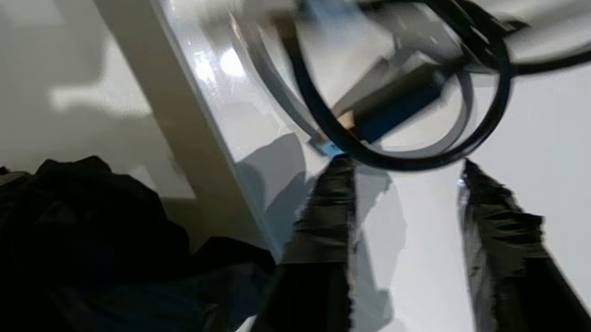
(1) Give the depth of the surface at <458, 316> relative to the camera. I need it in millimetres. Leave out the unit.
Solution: 274
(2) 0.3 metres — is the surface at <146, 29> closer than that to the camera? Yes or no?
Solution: yes
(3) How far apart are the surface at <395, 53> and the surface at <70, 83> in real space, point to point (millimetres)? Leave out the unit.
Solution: 140
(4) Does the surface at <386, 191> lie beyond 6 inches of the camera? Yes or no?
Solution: yes
